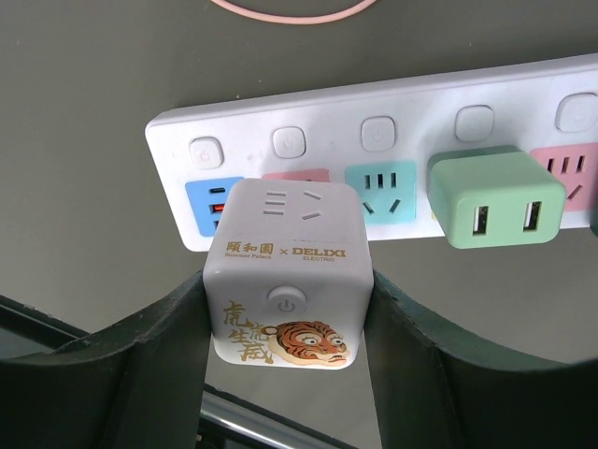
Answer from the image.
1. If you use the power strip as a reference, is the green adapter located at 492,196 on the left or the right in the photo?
right
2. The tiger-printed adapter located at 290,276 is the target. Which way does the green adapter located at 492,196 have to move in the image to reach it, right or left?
left
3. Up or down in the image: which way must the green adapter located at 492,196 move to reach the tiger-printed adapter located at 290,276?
down
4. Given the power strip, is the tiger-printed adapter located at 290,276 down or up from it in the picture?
down
